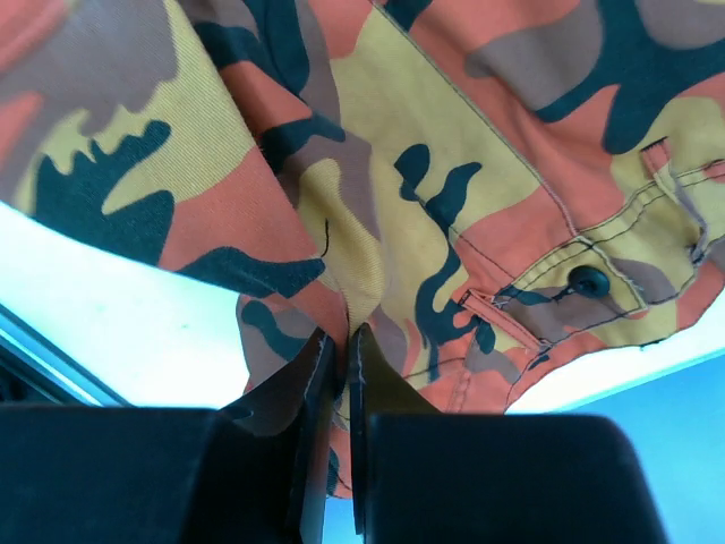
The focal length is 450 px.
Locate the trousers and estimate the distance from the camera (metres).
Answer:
(454, 170), 0.212 metres

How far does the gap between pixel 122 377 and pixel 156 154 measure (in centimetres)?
21.6

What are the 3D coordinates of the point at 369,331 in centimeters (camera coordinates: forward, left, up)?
(12.5, -0.2, -1.5)

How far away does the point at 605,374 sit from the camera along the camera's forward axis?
0.906 ft

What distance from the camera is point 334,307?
0.140 metres

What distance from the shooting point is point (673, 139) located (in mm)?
187

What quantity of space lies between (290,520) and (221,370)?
0.235 metres

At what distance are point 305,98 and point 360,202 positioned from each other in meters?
0.053

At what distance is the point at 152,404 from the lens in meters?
0.309

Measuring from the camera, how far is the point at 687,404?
0.283m

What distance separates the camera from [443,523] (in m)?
0.029

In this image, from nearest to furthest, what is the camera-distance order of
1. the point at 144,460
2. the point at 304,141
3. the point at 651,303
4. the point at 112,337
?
the point at 144,460, the point at 304,141, the point at 651,303, the point at 112,337

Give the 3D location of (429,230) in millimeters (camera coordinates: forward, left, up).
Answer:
(217, -33, 23)

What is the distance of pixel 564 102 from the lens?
0.602 feet

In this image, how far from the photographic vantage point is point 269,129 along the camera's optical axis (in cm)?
17.3

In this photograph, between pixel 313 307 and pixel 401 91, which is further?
pixel 401 91

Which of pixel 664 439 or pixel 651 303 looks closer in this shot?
pixel 651 303

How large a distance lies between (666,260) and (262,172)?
19.3 cm
